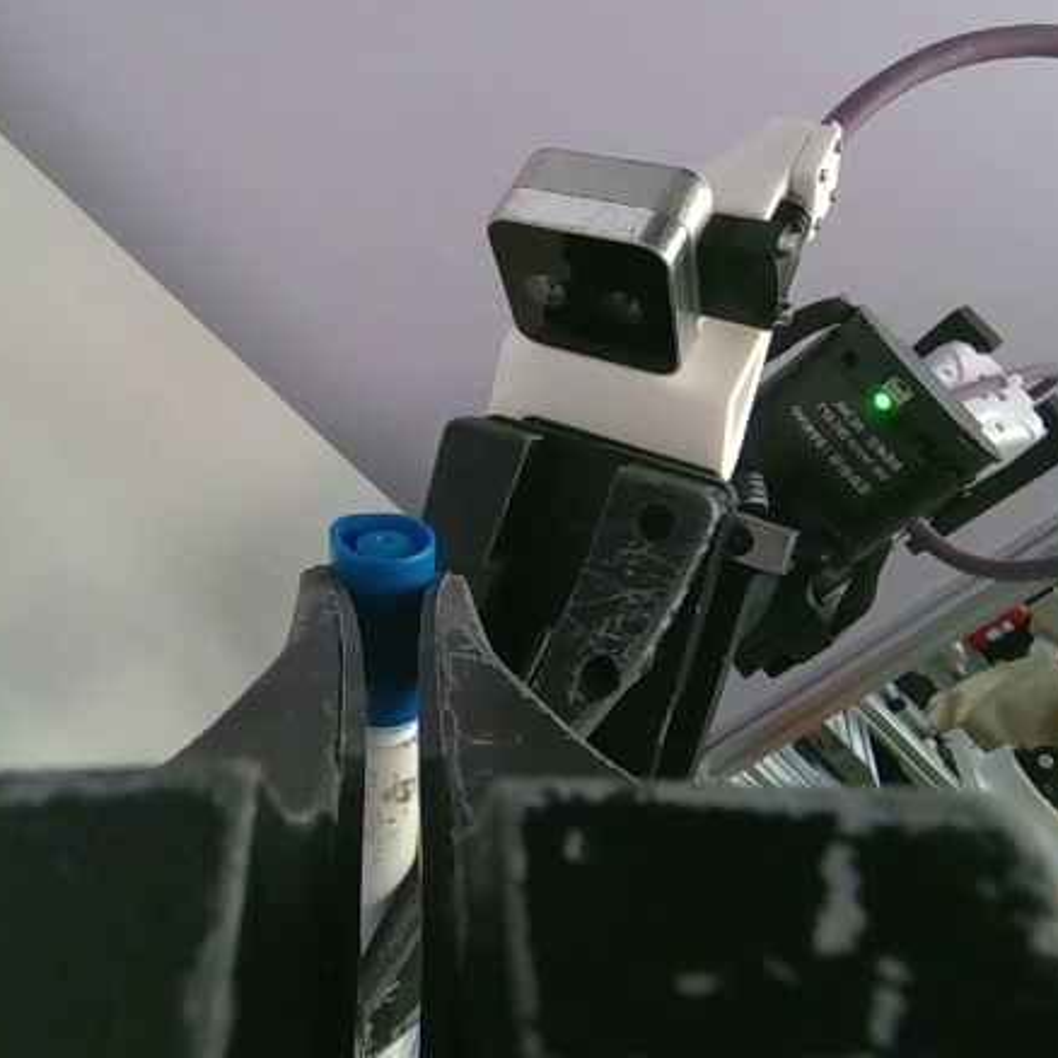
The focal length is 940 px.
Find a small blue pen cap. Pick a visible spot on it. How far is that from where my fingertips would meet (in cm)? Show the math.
Where the fingertips would meet: pixel (389, 597), depth ≈ 14.9 cm
Small blue pen cap: pixel (382, 551), depth ≈ 13.7 cm
Forward = object depth - fingertip depth = 13.7 - 14.9 = -1.2 cm
Right of the fingertips ≈ -0.1 cm
Down from the fingertips ≈ -0.8 cm
Distance = √(forward² + right² + down²) = √((-1.2)² + (-0.1)² + (-0.8)²) = 1.4 cm
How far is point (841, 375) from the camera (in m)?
0.247
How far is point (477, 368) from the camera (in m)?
0.798
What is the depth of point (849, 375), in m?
0.246
